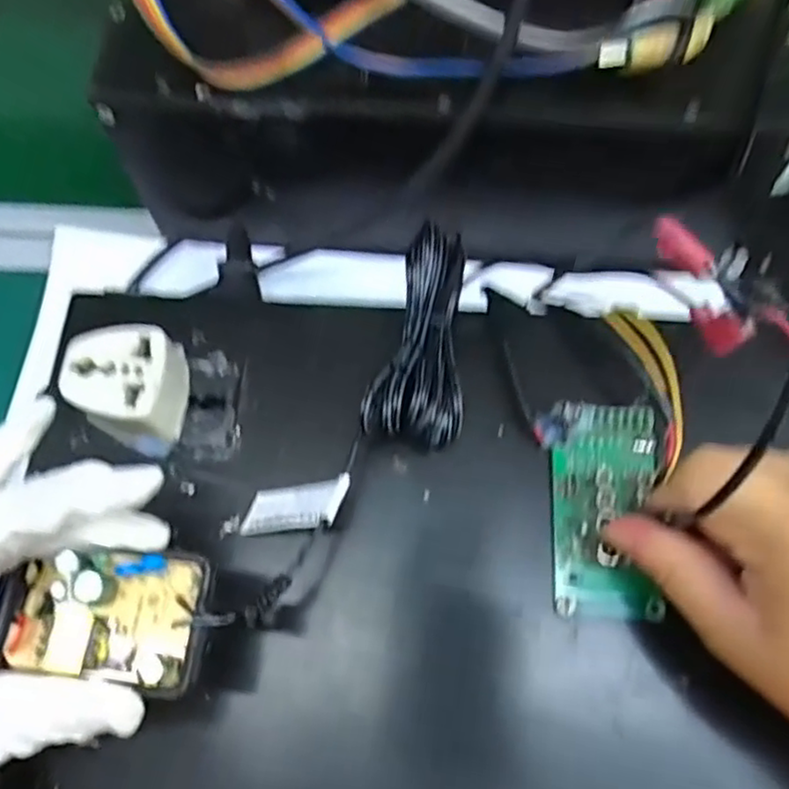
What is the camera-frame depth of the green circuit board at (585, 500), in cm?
26.0
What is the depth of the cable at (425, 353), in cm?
27.7
